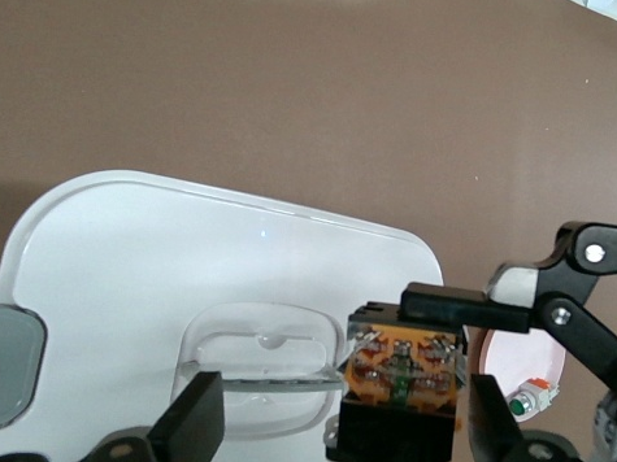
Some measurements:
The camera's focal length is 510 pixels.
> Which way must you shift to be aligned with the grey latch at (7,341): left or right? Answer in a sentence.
Measured against the claw, the grey latch at (7,341) lies left.
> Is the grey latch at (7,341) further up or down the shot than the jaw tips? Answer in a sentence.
In the shot, the grey latch at (7,341) appears further up.
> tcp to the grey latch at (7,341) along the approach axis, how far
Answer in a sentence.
In the pointing direction, the distance still to close between the jaws and the grey latch at (7,341) is 9.9 centimetres.
